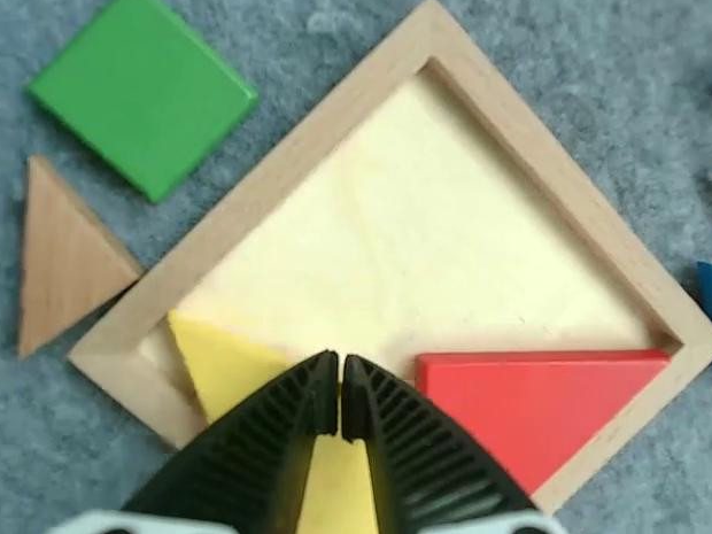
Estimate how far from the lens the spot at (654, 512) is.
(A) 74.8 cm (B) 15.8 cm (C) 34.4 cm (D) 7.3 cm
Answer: (B) 15.8 cm
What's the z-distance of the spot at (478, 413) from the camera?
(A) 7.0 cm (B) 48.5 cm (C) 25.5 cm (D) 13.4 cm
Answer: (D) 13.4 cm
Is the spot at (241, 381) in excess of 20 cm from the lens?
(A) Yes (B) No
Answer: (B) No
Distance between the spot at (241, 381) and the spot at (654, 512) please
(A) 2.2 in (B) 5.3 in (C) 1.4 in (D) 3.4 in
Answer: (B) 5.3 in
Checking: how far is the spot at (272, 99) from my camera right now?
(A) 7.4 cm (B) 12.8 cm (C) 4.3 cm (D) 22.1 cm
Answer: (B) 12.8 cm
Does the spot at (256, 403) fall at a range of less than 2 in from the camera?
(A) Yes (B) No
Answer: (B) No
